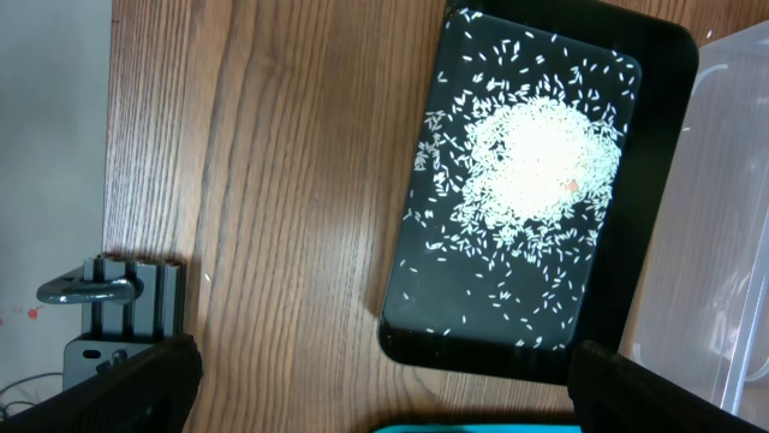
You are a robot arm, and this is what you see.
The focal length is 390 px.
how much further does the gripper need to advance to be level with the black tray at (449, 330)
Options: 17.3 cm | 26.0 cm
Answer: 17.3 cm
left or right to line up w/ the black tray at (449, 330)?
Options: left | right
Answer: right
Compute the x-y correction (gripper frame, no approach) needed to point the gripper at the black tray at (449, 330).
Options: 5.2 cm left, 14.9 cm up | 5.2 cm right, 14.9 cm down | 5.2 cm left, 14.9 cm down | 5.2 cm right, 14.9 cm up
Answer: 5.2 cm right, 14.9 cm down
